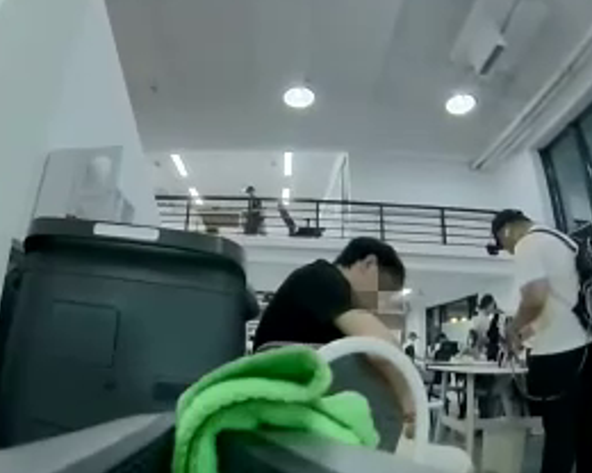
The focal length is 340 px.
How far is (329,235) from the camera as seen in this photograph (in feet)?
19.92

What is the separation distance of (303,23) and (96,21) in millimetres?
2918

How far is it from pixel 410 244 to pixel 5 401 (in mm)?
6005

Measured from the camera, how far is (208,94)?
5.34 m

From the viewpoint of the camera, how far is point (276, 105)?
5.63 m

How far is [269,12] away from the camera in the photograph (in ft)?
13.73

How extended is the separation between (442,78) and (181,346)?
5.72 m

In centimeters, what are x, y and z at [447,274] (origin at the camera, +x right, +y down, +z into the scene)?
(261.2, 61.7, 593.3)

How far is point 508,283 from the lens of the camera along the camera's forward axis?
227.84 inches

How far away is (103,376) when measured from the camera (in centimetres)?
55.2

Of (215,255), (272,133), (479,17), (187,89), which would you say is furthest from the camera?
(272,133)

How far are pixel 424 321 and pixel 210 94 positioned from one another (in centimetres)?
561.2

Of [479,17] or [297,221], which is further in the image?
[297,221]

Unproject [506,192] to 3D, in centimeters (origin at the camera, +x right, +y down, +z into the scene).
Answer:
(374.3, -78.6, 595.9)

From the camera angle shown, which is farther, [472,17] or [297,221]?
[297,221]

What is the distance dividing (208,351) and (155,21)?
5.09 metres

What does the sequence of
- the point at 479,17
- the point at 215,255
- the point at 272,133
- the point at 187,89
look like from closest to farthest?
the point at 215,255, the point at 479,17, the point at 187,89, the point at 272,133

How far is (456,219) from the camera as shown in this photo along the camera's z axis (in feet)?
20.14

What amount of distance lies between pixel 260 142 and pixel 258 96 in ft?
3.21

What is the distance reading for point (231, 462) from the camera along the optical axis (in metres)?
0.09

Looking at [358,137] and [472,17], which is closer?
[472,17]

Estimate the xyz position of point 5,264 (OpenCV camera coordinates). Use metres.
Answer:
(-0.557, 0.052, 0.513)

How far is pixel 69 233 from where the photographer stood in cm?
55.6
